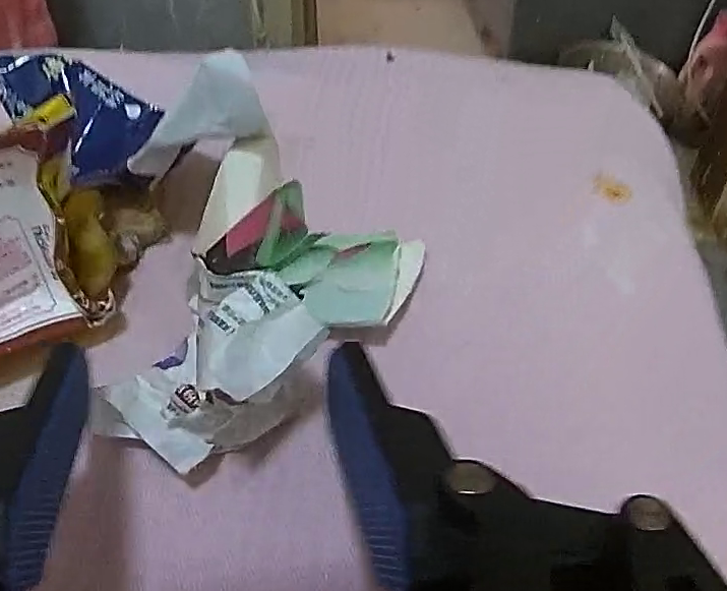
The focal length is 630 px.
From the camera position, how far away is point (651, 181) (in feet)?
0.665

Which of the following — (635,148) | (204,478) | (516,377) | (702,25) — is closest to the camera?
(204,478)

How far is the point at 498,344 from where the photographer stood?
15.4 cm

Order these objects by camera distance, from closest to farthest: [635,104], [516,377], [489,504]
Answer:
[489,504] → [516,377] → [635,104]

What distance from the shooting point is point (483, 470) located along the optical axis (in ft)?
0.292

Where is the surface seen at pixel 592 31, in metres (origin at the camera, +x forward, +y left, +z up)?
(1.015, -0.440, 0.448)

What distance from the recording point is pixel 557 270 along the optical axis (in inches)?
6.70

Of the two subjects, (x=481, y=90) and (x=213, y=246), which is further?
(x=481, y=90)

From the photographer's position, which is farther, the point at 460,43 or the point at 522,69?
the point at 460,43

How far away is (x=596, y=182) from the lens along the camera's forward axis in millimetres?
194

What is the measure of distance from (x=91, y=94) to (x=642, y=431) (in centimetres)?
20.6

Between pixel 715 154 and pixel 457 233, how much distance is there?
0.930m

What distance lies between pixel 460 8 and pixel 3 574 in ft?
4.835

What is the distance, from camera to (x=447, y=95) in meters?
0.230

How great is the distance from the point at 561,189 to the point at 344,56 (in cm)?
11.5

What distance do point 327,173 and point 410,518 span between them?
5.25 inches

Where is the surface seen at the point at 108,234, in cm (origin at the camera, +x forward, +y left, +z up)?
(15.6, 6.8, 1.6)

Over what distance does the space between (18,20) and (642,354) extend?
587 mm

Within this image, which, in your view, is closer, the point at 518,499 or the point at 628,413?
the point at 518,499

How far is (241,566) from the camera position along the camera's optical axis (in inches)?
4.54

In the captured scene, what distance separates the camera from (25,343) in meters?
0.133

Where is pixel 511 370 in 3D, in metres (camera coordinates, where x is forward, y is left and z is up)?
(0.149, -0.037, -0.019)

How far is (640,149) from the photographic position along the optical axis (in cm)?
21.6
